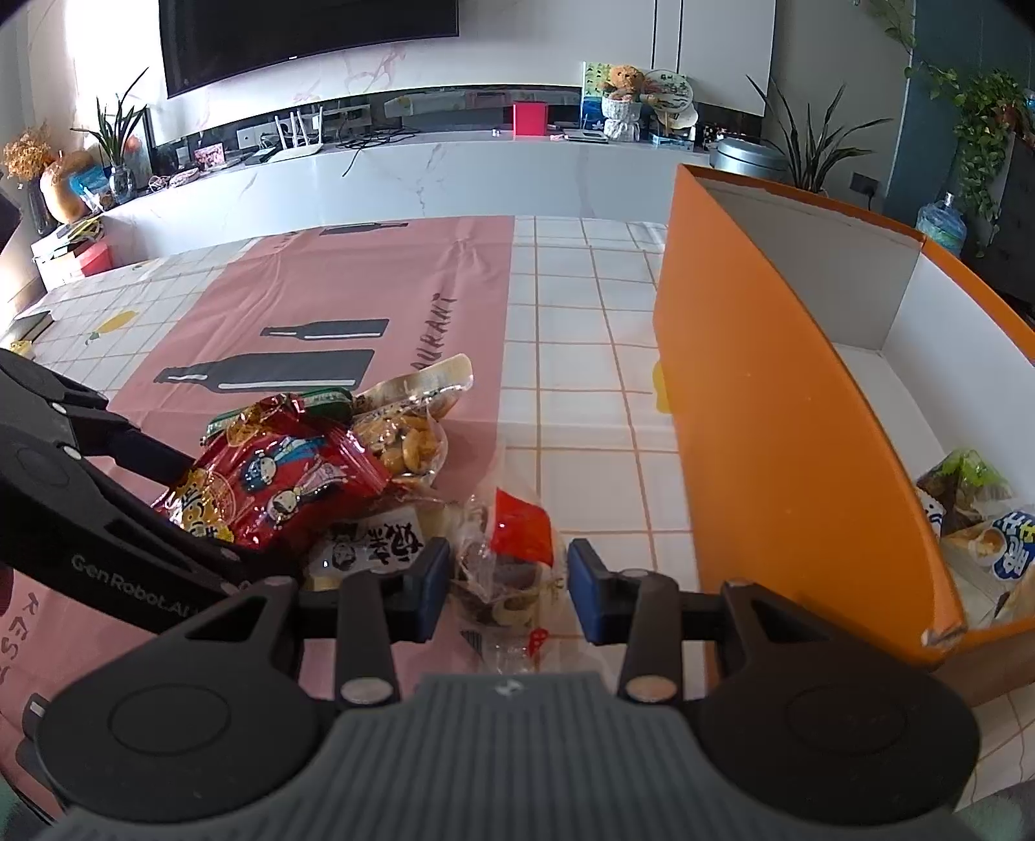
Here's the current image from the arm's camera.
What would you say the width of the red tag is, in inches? 0.7
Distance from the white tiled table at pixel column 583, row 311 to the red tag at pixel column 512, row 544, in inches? 9.8
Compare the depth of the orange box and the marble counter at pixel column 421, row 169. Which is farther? marble counter
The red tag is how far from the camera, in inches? 5.2
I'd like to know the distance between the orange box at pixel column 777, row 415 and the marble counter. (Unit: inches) 64.6
